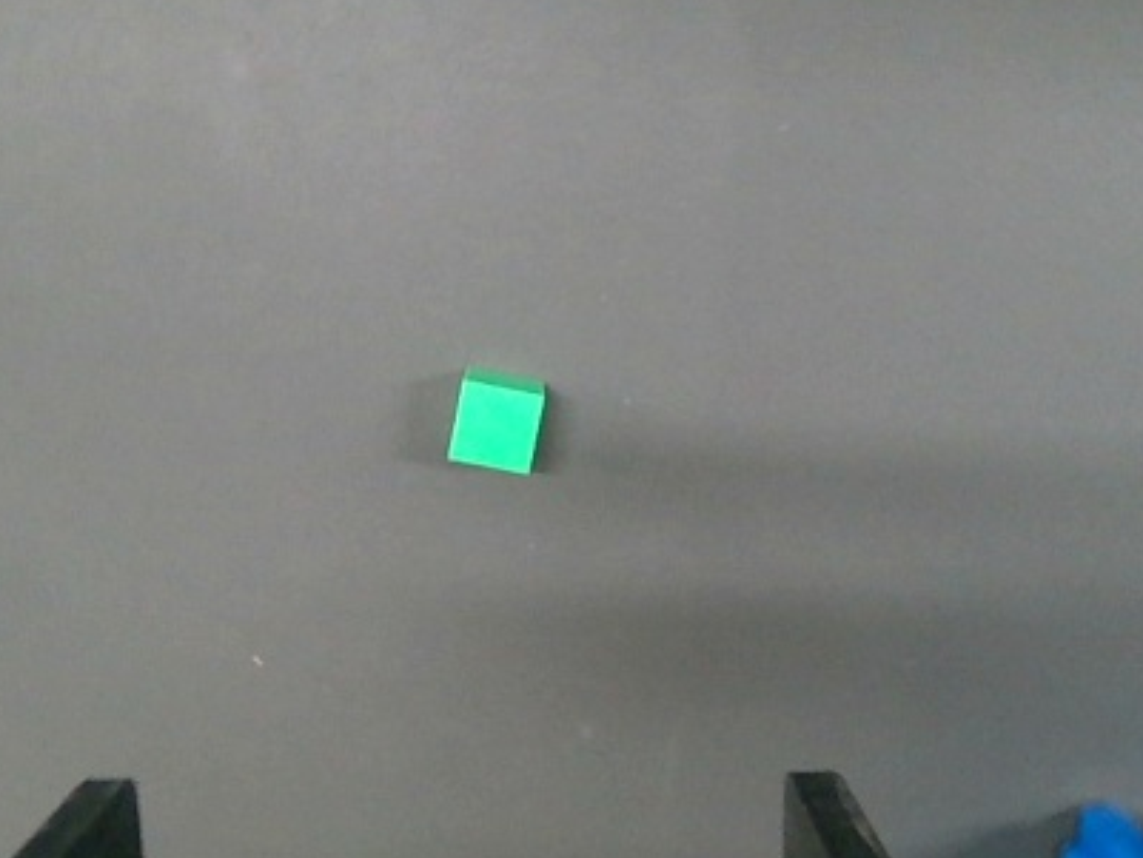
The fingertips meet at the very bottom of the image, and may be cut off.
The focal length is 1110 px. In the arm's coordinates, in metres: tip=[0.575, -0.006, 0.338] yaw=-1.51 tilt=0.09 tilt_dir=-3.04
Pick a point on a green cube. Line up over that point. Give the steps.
Green cube: pixel (500, 406)
Where the gripper would land: (509, 450)
Error right in the picture ≈ -0.003 m
Error up in the picture ≈ 0.018 m
Picture right, in the arm's axes = (cos(yaw), sin(yaw)) = (cos(-1.51), sin(-1.51)) = (0.061, -0.998)
Picture up, in the arm's axes = (-sin(yaw), cos(yaw)) = (0.998, 0.061)
Move = error right · picture right + error up · picture up = -0.003 · (0.061, -0.998) + 0.018 · (0.998, 0.061) = (0.018, 0.004) m
New position = tip + move = (0.575, -0.006) + (0.018, 0.004) = (0.593, -0.002) m
Length of the move = √(0.018² + 0.004²) = 0.018 m
Lined up to begin with (within 0.02 m)? 0.018 < 0.02, so yes
